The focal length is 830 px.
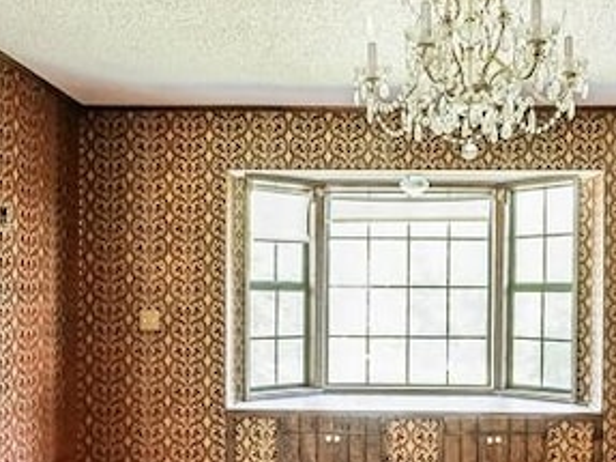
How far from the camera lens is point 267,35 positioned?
360 centimetres

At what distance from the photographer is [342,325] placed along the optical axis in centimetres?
537

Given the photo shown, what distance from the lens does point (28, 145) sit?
4.36 meters

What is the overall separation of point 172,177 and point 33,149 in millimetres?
838

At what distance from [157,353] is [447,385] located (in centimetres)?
183

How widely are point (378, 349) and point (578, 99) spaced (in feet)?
6.50

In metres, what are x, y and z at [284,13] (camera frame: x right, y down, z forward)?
(-0.08, -0.84, 3.32)

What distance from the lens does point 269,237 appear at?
17.1 ft

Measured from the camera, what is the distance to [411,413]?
4.75 meters

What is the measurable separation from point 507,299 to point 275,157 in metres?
1.73

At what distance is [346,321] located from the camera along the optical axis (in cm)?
537

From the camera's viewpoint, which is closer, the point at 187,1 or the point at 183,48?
the point at 187,1

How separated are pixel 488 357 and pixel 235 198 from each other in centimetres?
190

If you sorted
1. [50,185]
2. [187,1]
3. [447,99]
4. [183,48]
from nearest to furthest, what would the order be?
[447,99] < [187,1] < [183,48] < [50,185]

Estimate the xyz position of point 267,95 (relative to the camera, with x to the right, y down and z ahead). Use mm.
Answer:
(-215, -739, 4658)

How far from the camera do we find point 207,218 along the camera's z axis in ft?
16.2

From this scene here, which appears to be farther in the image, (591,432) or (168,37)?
(591,432)

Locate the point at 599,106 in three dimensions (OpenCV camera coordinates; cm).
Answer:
(170, -72, 474)

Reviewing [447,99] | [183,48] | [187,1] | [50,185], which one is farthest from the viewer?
[50,185]

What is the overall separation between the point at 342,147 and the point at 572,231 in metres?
1.49

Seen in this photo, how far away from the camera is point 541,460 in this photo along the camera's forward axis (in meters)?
4.66

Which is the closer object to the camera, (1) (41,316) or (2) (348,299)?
(1) (41,316)

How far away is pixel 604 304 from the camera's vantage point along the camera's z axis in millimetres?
4700
